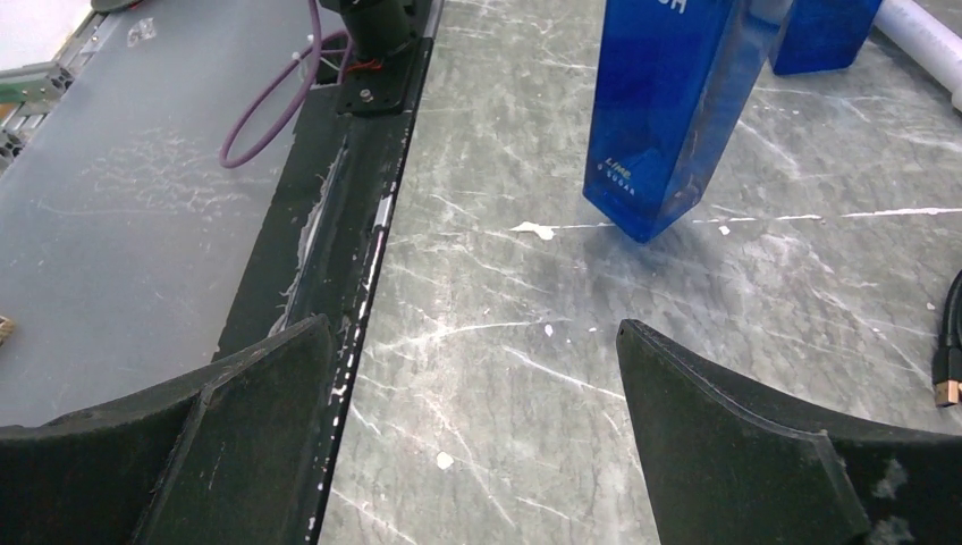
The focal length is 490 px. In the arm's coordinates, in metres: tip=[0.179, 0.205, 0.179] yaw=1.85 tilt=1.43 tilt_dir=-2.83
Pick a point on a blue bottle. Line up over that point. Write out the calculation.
Blue bottle: at (686, 48)
Where the gripper would land: (538, 451)
Gap right in the image ~ 0.090 m
Gap up in the image ~ 0.127 m
Image right, in the arm's axes = (cos(yaw), sin(yaw)) = (cos(1.85), sin(1.85)) = (-0.276, 0.961)
Image up, in the arm's axes = (-sin(yaw), cos(yaw)) = (-0.961, -0.276)
Move = gap right * image right + gap up * image up = 0.090 * (-0.276, 0.961) + 0.127 * (-0.961, -0.276) = (-0.147, 0.051) m
New position = tip + move = (0.179, 0.205) + (-0.147, 0.051) = (0.032, 0.256) m
Distance to move = sqrt((-0.147)**2 + 0.051**2) = 0.156 m
Lined up before moving (within 0.02 m)? 0.156 >= 0.02, so no
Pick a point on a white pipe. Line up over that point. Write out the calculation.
White pipe: at (913, 28)
Where the gripper would land: (538, 451)
Gap right in the image ~ 0.302 m
Gap up in the image ~ 0.289 m
Image right, in the arm's axes = (cos(yaw), sin(yaw)) = (cos(1.85), sin(1.85)) = (-0.276, 0.961)
Image up, in the arm's axes = (-sin(yaw), cos(yaw)) = (-0.961, -0.276)
Move = gap right * image right + gap up * image up = 0.302 * (-0.276, 0.961) + 0.289 * (-0.961, -0.276) = (-0.361, 0.210) m
New position = tip + move = (0.179, 0.205) + (-0.361, 0.210) = (-0.182, 0.415) m
Distance to move = sqrt((-0.361)**2 + 0.210**2) = 0.418 m
Lined up before moving (within 0.02 m)? 0.418 >= 0.02, so no
